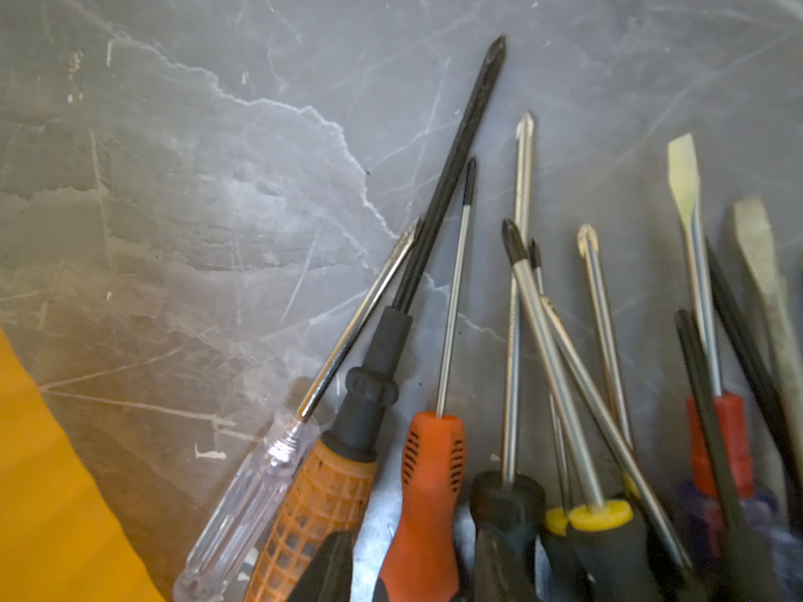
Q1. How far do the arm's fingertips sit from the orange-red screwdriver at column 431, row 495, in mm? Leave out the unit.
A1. 16

